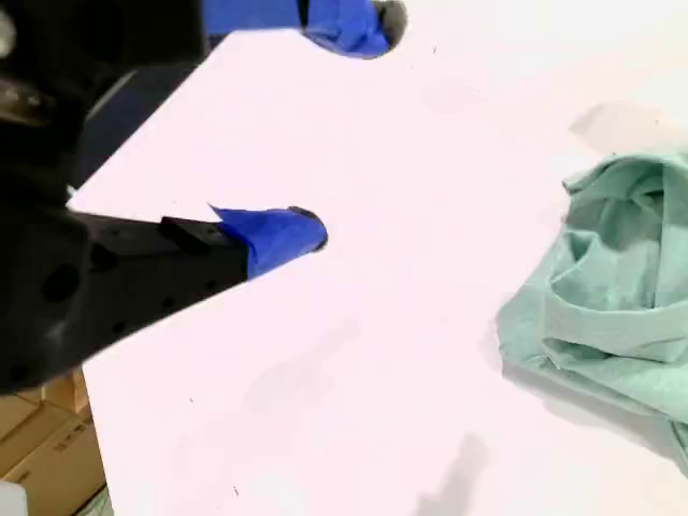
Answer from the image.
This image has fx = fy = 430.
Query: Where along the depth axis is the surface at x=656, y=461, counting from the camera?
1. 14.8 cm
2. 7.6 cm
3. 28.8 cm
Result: 1
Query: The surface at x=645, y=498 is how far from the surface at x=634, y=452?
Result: 1.5 cm
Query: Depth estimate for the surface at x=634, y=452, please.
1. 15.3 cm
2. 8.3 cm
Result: 1
